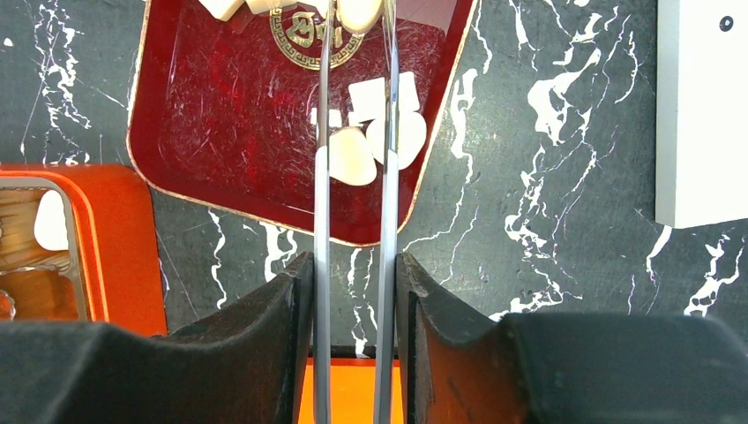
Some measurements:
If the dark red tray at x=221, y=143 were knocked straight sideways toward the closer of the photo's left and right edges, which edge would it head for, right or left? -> left
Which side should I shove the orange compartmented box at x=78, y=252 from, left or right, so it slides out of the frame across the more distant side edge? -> left
